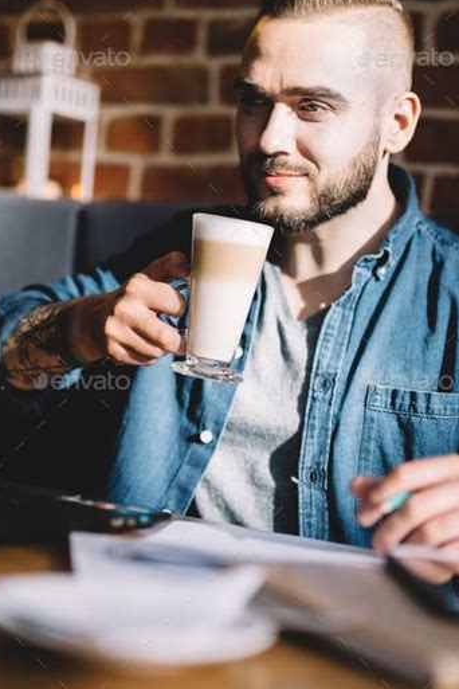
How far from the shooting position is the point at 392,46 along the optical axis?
1.66 m

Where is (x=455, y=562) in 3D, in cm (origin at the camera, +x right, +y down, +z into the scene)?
(20, 19, 77)

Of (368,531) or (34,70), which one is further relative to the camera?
(34,70)

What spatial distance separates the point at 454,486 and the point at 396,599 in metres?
0.18

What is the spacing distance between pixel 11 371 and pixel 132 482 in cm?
29

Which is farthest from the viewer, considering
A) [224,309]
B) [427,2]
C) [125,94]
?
[125,94]

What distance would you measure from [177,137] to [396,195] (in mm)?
941

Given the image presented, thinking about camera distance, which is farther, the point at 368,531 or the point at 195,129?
the point at 195,129

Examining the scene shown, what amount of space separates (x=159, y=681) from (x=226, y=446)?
0.97 metres

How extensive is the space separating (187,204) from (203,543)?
1129 millimetres

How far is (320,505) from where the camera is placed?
1416 mm

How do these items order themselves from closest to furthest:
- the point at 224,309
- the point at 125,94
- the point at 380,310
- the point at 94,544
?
1. the point at 94,544
2. the point at 224,309
3. the point at 380,310
4. the point at 125,94

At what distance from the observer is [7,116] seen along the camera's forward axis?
2814 mm

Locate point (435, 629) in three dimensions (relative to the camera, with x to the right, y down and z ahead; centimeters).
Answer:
(14, 19, 60)

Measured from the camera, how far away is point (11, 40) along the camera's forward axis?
281 cm

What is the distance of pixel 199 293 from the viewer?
1258mm

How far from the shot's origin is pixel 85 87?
2.58 meters

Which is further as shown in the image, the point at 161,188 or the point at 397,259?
the point at 161,188

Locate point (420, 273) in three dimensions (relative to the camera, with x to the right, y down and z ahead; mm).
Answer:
(331, -123, 1560)

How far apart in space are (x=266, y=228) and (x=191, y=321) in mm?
166

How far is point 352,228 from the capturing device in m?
1.67

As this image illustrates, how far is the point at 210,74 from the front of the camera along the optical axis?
2468 mm

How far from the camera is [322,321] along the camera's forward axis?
5.06ft
